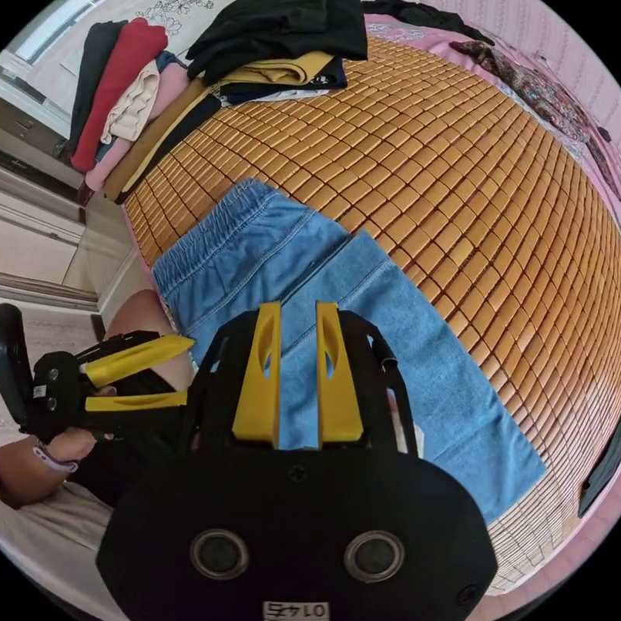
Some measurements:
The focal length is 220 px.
In camera coordinates, the spot at pixel column 381, row 144 has a depth of 238 millimetres.
The image puts the spot at pixel column 293, row 406 at a depth of 212 millimetres.
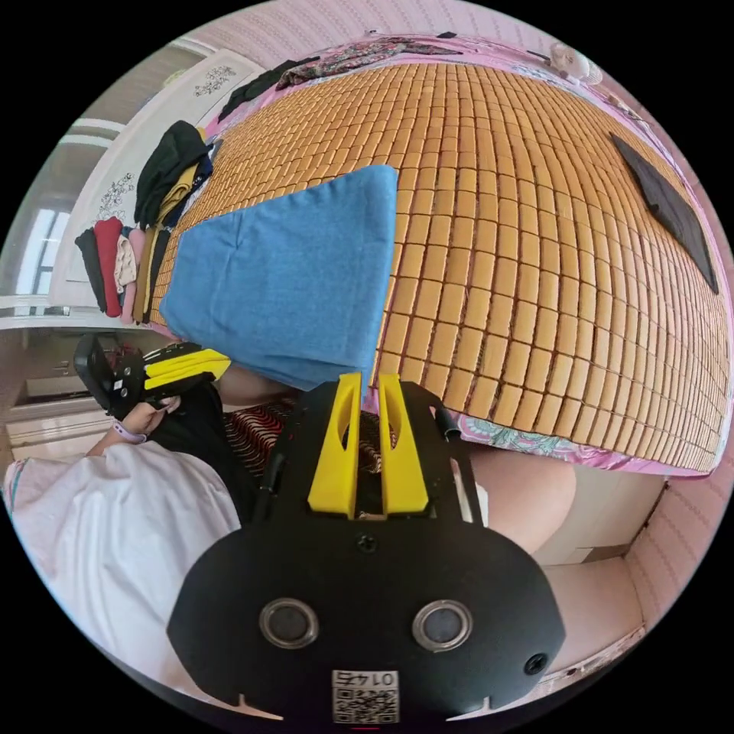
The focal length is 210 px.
In camera coordinates, the spot at pixel column 512, row 375 has a depth of 173 millimetres.
The image puts the spot at pixel column 308, row 320 at a depth of 238 millimetres.
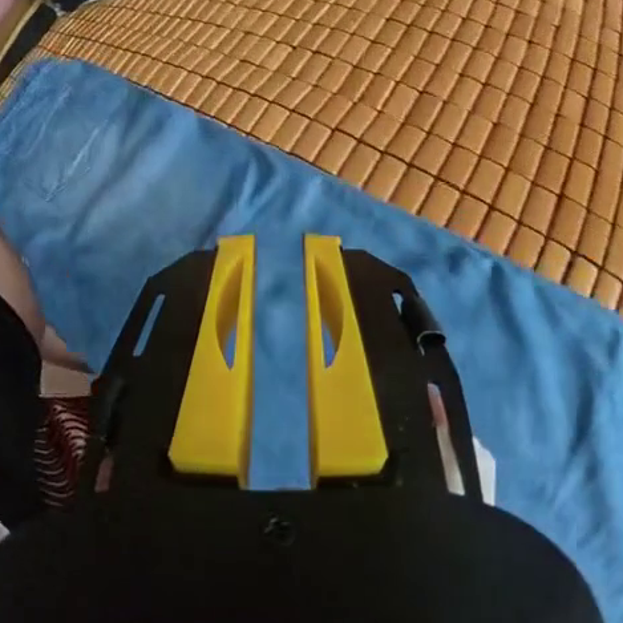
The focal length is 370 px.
In camera coordinates, the spot at pixel column 173, row 85 has a depth of 335 millimetres.
The image puts the spot at pixel column 582, row 73 at a depth of 245 millimetres.
